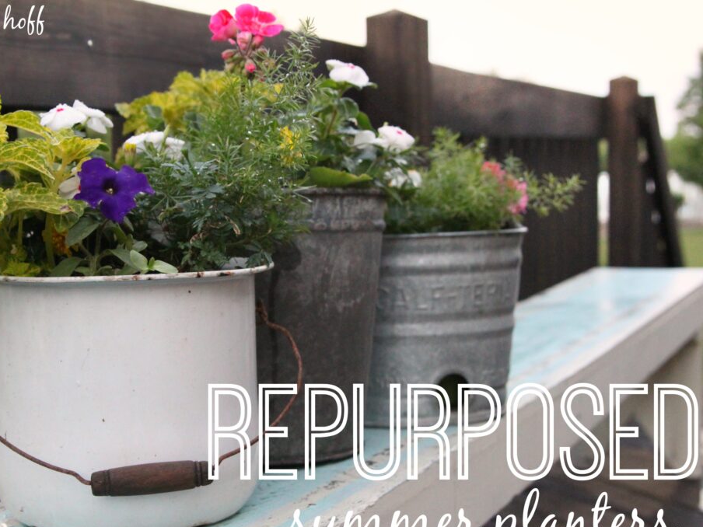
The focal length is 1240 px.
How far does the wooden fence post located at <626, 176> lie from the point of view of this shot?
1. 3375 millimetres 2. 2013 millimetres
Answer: 1
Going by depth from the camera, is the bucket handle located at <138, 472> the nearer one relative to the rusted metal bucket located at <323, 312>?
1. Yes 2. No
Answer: 1
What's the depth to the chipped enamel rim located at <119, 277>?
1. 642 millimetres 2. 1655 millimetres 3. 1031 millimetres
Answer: 3
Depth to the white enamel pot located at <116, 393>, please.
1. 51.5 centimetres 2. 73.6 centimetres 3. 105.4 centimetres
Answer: 3
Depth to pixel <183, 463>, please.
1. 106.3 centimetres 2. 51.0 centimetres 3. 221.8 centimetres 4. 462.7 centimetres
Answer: 1
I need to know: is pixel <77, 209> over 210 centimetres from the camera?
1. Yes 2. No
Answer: 2
